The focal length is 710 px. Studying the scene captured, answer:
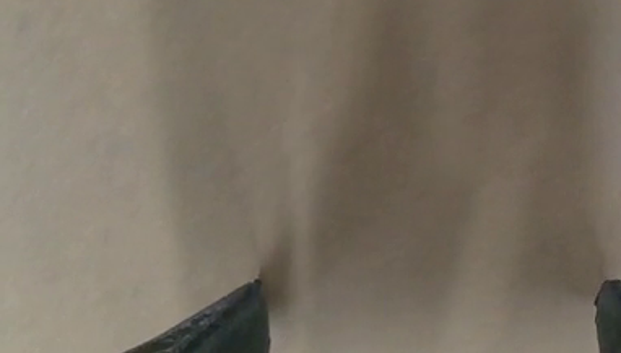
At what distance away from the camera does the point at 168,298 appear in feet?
0.535

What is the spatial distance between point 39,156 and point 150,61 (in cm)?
3.1

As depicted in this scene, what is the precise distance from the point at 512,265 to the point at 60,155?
0.097 m

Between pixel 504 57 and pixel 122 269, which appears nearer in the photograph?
pixel 504 57

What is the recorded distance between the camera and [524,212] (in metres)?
0.146

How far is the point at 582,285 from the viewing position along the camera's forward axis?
5.96 inches

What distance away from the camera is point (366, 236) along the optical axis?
15.2 centimetres

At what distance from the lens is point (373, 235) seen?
15.2cm

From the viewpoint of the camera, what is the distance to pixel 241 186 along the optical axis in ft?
0.494

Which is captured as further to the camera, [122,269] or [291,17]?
[122,269]

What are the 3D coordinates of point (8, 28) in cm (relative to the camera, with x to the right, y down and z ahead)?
(-5.4, -2.7, 14.3)

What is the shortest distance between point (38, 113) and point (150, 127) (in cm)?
2.1

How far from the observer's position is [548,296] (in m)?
0.154

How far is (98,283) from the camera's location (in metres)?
0.163

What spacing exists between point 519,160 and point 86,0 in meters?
0.088

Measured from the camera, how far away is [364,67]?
0.138 m

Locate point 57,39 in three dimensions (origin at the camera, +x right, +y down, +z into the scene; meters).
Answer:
(-0.046, -0.025, 0.143)

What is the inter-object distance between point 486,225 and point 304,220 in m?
0.039

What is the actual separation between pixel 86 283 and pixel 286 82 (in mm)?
64

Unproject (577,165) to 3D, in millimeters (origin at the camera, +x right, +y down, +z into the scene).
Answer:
(56, -3, 141)
